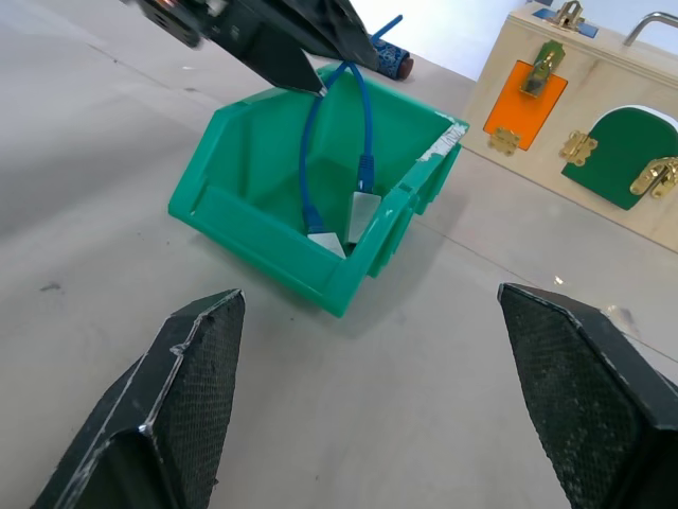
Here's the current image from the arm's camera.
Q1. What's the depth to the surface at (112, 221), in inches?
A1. Somewhere near 10.1 inches.

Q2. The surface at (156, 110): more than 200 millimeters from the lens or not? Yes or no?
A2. yes

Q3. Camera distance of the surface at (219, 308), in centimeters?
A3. Looks like 8.7 centimeters.

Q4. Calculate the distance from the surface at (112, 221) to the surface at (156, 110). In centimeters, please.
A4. Roughly 15.0 centimeters.

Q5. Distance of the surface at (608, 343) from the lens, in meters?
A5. Around 0.067 meters.

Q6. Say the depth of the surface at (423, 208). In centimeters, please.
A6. Its depth is about 31.5 centimeters.

